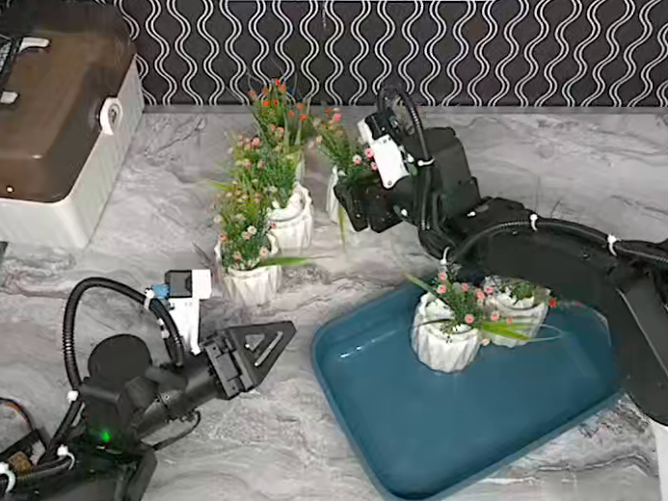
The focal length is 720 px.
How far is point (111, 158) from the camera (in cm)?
108.0
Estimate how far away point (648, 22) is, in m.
1.131
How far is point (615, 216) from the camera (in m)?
1.090
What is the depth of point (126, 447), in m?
0.689
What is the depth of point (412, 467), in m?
0.866
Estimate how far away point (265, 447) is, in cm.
87.5
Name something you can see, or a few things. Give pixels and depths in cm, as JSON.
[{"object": "brown storage box lid", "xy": [80, 52], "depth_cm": 101.1}]
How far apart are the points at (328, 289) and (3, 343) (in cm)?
44.4
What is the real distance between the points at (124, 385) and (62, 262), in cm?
44.0
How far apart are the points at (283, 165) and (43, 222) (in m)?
0.339
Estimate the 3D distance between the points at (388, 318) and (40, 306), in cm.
47.8
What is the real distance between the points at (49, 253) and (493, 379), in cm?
64.8
